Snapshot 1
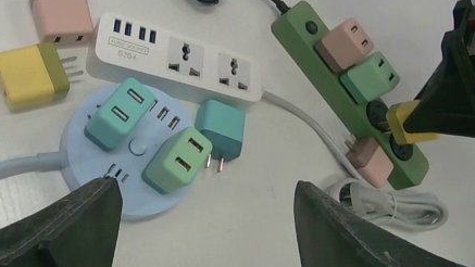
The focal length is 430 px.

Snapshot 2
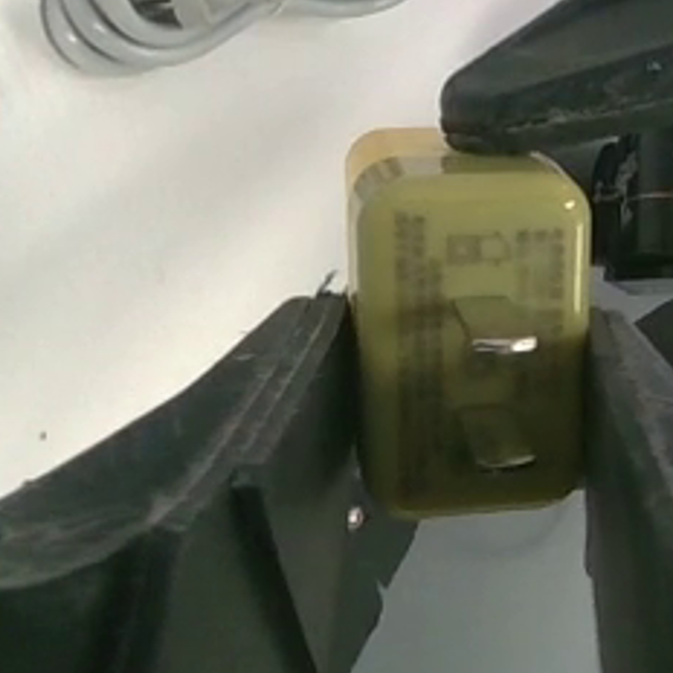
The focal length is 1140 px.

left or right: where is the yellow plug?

right

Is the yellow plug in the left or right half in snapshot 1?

left

